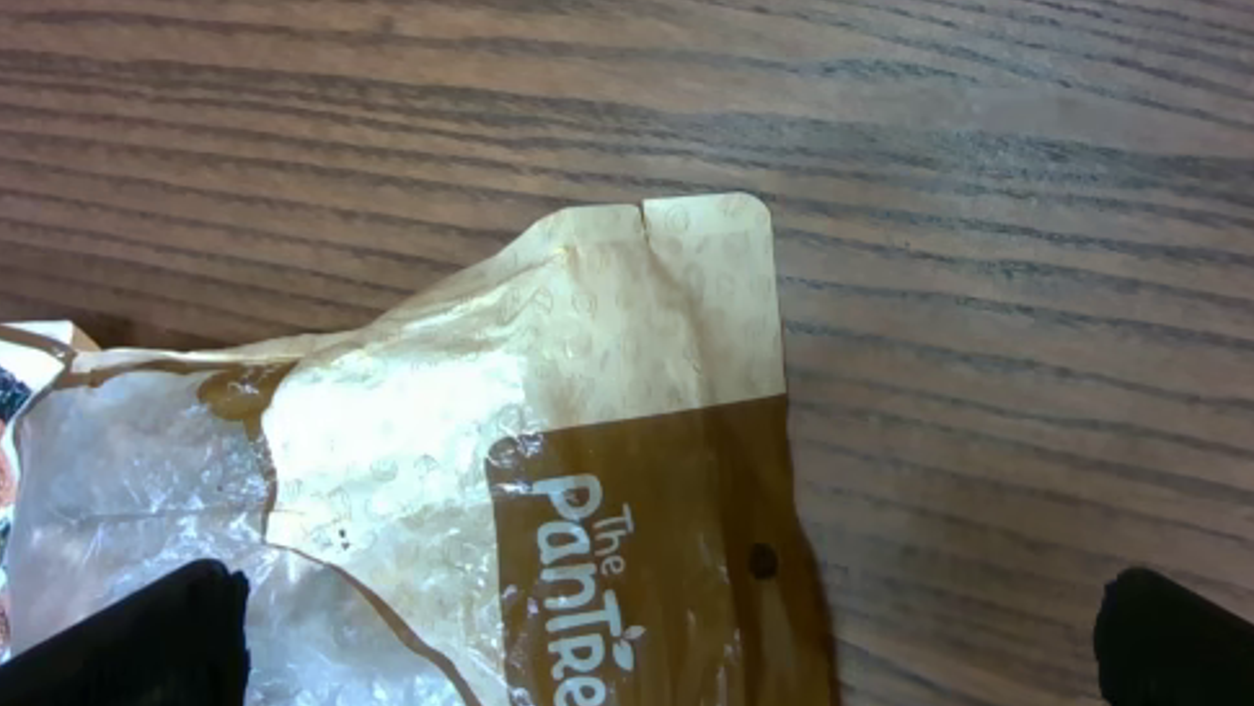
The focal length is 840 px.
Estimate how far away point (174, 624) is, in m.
0.082
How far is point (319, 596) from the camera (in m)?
0.166
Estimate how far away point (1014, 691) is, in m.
0.178
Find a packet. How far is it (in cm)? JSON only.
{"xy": [482, 474], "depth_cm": 15.9}
